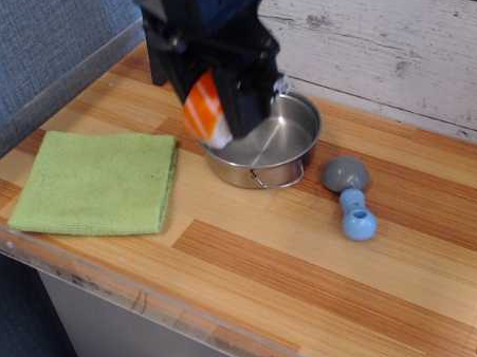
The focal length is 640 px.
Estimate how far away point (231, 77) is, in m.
0.315
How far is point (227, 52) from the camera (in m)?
0.330
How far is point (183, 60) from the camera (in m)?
0.353
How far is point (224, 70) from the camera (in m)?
0.316
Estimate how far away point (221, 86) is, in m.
0.325
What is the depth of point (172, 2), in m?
0.310
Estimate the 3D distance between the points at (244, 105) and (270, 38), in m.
0.052
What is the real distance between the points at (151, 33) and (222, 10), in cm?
5.2
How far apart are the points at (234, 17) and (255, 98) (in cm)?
4.8
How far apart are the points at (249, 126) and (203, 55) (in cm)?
4.5
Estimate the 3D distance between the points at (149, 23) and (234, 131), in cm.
7.7
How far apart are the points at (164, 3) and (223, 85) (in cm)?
4.8
